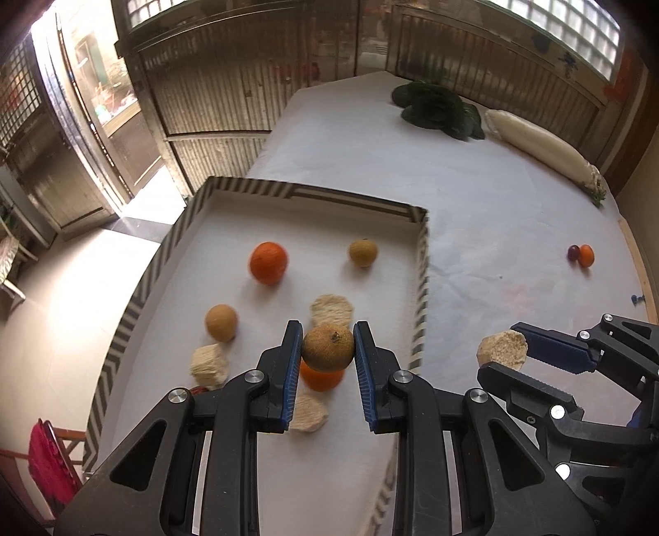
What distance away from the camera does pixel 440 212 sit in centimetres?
25.7

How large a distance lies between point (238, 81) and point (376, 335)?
2.537ft

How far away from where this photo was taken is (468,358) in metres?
0.176

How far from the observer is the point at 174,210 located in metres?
1.363

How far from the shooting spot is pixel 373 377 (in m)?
0.080

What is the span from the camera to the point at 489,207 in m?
0.264

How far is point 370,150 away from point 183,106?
30.75 inches

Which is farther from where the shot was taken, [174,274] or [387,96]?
[387,96]

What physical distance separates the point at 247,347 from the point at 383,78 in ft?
1.952

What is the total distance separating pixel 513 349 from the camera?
0.334 feet

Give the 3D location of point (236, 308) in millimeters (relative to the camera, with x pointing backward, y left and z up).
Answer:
(-199, 74, -32)

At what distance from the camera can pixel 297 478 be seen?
13.2cm

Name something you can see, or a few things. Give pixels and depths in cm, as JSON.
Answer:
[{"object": "brown fruit", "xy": [328, 347], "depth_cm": 10.6}, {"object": "pale slice", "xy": [502, 350], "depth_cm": 10.3}, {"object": "tray", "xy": [421, 264], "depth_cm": 19.8}]

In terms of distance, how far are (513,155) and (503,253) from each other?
0.872ft

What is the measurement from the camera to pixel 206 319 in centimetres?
17.1

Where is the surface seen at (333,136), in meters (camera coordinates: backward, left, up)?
(-0.334, -0.010, 0.193)

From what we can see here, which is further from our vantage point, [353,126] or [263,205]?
[353,126]

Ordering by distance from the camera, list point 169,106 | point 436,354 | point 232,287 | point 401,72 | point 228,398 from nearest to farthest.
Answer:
point 228,398 < point 436,354 < point 232,287 < point 401,72 < point 169,106
